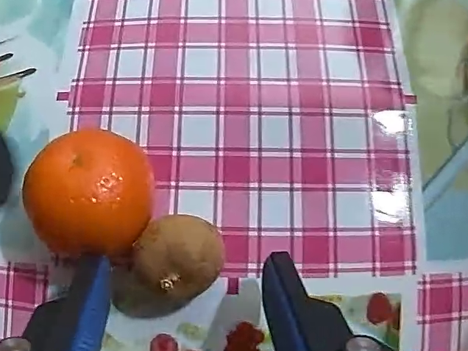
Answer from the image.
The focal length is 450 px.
the small round brown fruit seen at (177, 258) est. width - 2.4 cm
range to the small round brown fruit seen at (177, 258) - 11.8 cm
